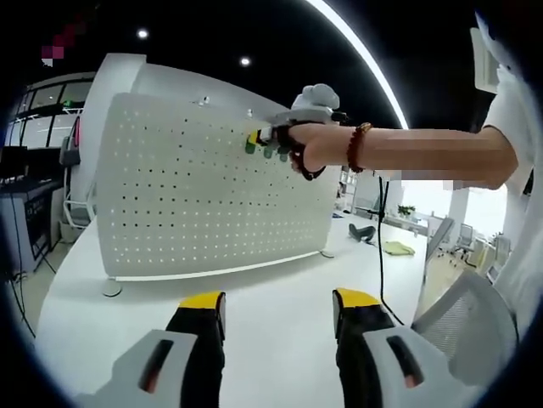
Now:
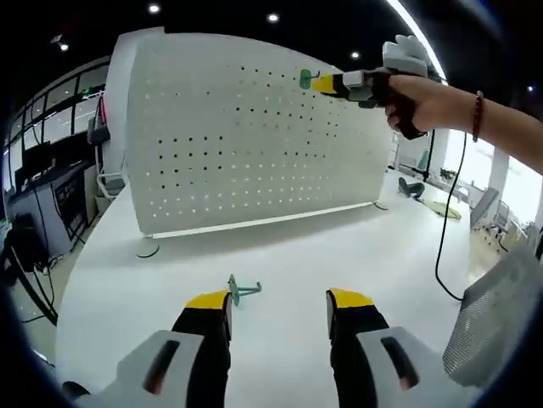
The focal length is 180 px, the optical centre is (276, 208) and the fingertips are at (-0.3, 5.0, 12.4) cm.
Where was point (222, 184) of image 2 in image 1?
[180, 232]
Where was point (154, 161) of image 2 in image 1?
[120, 202]
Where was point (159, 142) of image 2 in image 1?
[124, 184]
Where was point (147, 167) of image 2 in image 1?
[113, 207]
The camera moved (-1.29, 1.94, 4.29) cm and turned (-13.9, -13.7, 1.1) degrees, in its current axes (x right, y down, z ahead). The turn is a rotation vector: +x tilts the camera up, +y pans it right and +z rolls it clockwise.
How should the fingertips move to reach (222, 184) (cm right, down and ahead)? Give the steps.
Match in image 1: (180, 232)
Lens distortion: too large to triangulate
Estimated depth: about 31.2 cm
Right of the camera: about -9.6 cm
Down from the camera: about -4.4 cm
From the fingertips = (right, down, depth) - fingertips = (-9.6, -4.4, 31.2) - (-0.3, 5.0, 12.4) = (-9.3, -9.4, 18.8) cm
Between the fingers? no
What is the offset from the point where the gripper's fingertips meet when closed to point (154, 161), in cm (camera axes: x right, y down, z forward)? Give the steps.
Match in image 1: (120, 202)
Lens distortion: too large to triangulate
Estimated depth: about 23.7 cm
Right of the camera: about -19.8 cm
Down from the camera: about -7.7 cm
From the fingertips = (right, down, depth) - fingertips = (-19.8, -7.7, 23.7) - (-0.3, 5.0, 12.4) = (-19.5, -12.7, 11.3) cm
Between the fingers? no
